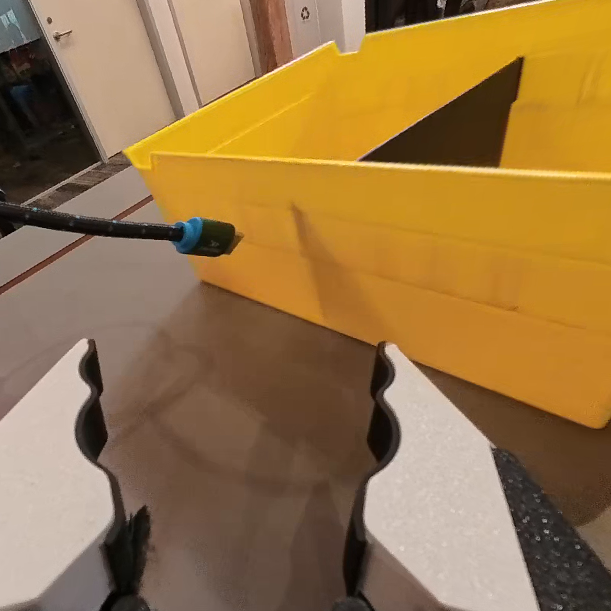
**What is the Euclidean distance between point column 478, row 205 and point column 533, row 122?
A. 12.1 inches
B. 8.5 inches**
B.

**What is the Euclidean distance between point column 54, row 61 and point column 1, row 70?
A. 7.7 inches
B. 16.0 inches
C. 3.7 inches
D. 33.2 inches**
B.

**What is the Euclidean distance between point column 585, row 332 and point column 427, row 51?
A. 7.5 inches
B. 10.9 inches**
B.

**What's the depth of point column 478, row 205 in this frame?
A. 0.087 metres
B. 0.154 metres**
B.

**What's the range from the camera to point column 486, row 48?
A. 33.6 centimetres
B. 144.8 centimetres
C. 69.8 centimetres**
A.

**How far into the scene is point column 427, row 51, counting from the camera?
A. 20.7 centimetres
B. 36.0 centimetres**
B.

